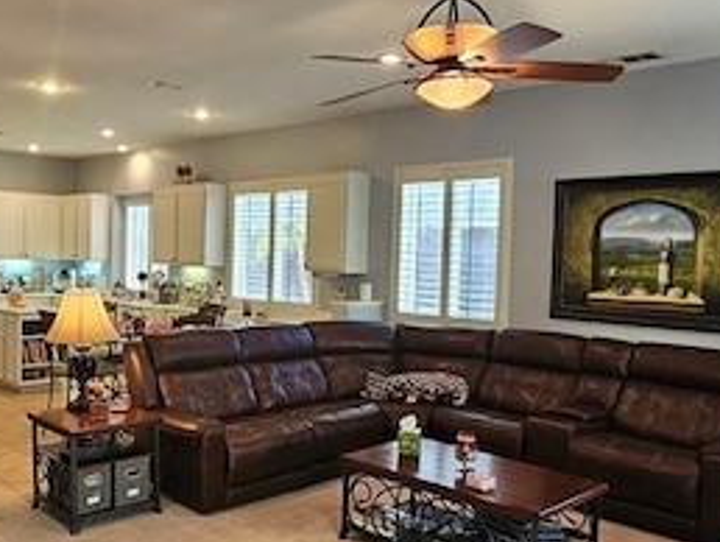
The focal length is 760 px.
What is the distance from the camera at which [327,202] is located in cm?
718

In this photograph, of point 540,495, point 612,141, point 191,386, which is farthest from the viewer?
point 612,141

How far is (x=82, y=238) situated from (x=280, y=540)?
722cm

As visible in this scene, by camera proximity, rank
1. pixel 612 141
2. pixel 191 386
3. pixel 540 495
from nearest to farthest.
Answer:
pixel 540 495 → pixel 191 386 → pixel 612 141

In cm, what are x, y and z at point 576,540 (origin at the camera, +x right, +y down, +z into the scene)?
(106, 136, 395)

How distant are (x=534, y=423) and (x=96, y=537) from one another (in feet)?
9.10

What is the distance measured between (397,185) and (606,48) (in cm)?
236

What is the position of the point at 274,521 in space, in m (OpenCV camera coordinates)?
(-0.51, 1.44, 4.32)

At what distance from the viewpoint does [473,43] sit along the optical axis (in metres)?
3.18

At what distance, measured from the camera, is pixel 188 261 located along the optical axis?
28.4ft

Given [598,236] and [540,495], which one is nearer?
[540,495]

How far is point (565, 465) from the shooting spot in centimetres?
484

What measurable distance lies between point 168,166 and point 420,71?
4645 millimetres

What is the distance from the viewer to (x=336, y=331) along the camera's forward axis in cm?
619

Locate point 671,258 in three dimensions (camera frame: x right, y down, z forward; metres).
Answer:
(2.11, -0.07, 5.62)

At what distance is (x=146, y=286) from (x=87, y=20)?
5.72 meters

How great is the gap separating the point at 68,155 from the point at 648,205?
7.77 metres

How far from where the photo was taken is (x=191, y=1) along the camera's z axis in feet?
13.2

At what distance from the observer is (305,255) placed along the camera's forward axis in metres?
7.39

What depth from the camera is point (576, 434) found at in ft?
16.2

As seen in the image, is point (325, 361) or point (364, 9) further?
point (325, 361)

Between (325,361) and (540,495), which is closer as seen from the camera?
(540,495)

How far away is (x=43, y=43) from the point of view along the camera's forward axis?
187 inches
